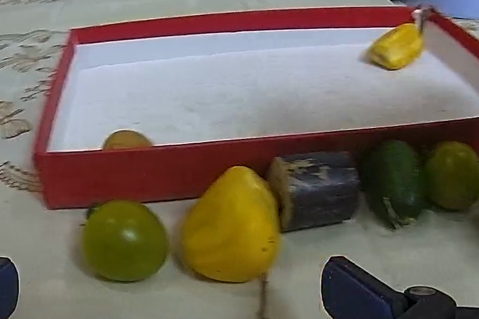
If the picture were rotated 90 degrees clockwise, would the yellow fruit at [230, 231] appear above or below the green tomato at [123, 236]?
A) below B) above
A)
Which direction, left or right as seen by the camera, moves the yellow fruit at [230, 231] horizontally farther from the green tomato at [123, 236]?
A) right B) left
A)
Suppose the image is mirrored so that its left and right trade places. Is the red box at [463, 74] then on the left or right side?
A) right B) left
B)
